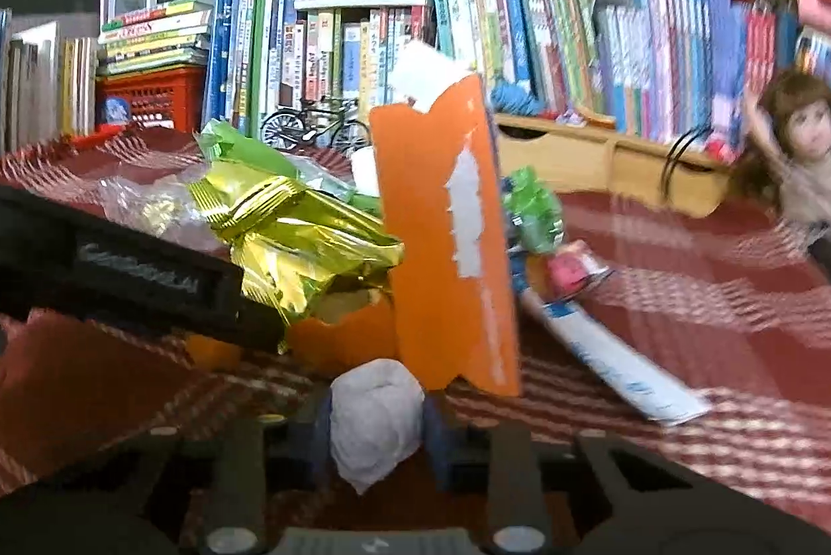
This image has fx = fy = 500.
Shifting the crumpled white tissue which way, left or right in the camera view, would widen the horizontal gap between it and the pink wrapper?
Left.
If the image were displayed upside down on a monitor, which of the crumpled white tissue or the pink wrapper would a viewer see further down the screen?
The pink wrapper.
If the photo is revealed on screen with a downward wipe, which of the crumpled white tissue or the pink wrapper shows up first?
The pink wrapper.
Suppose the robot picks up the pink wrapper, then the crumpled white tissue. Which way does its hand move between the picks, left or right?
Left.
